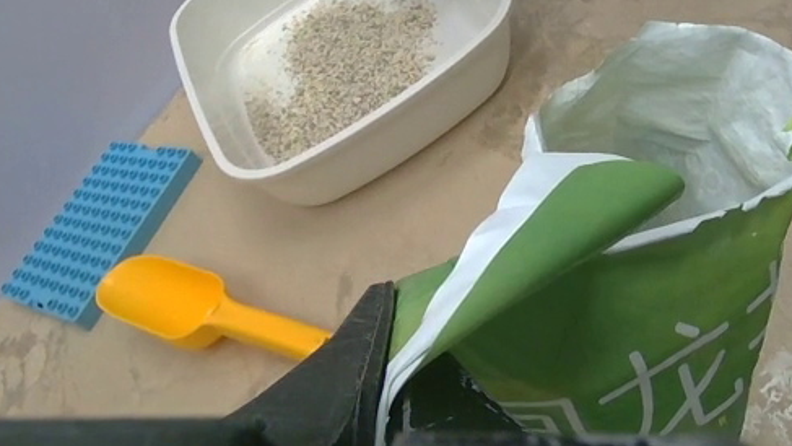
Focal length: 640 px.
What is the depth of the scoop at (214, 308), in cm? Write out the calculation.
Actual span ≈ 4.6 cm
Edges: (198, 347), (224, 287)
Span in the image = √((224 - 198)² + (347 - 287)²) = 65 px
Depth = focal length · actual span / span in the image = 640 · 4.6 / 65 = 45.3 cm
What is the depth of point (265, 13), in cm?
72.8
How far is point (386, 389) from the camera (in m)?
0.091
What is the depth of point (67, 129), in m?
0.681
